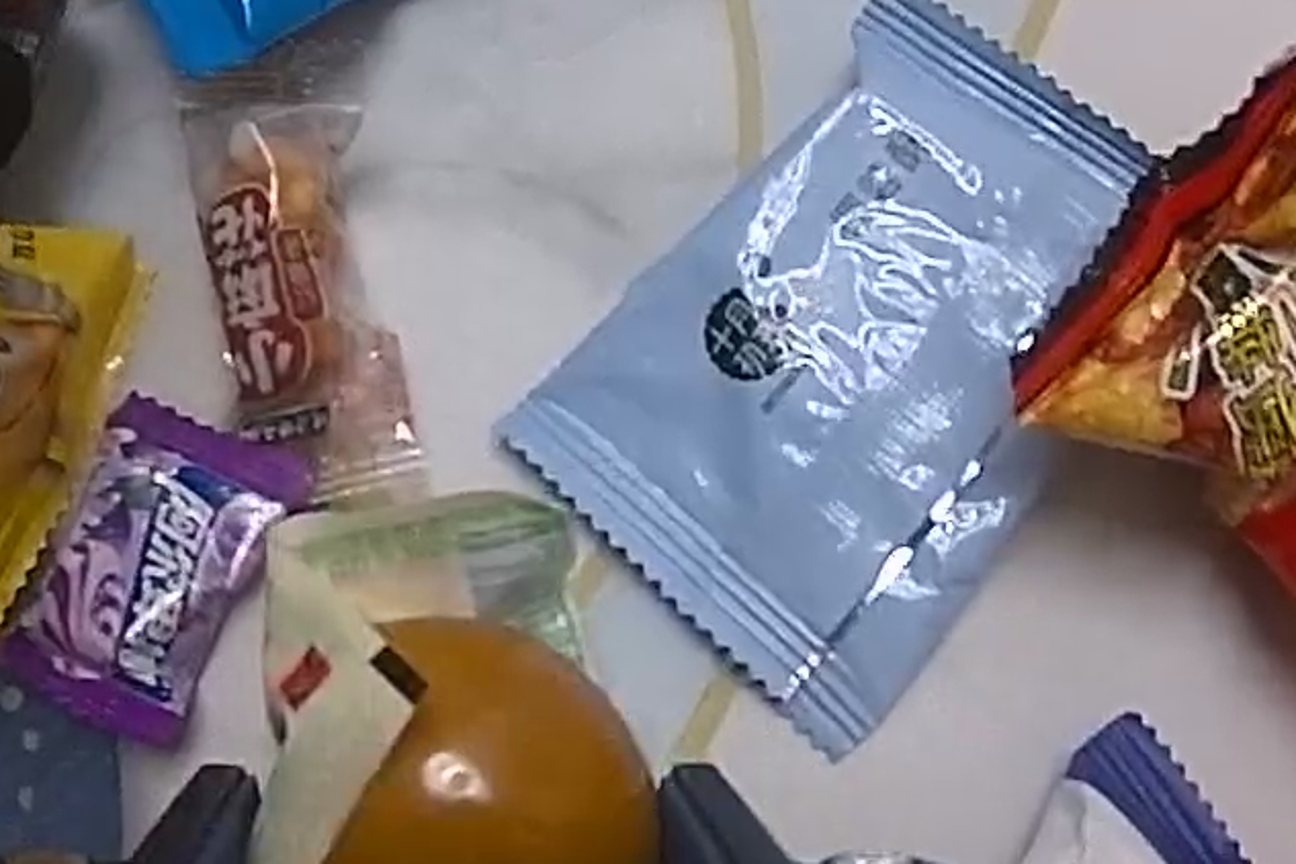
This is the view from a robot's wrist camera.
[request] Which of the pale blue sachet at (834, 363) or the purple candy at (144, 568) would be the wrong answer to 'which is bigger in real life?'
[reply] the purple candy
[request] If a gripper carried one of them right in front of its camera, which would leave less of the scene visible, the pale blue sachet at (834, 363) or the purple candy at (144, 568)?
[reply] the pale blue sachet
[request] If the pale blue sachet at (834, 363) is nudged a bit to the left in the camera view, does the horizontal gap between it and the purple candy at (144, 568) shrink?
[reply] yes
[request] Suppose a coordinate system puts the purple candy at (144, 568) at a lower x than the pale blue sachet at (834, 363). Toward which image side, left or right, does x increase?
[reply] right
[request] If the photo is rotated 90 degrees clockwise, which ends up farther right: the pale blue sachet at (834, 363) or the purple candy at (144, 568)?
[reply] the pale blue sachet
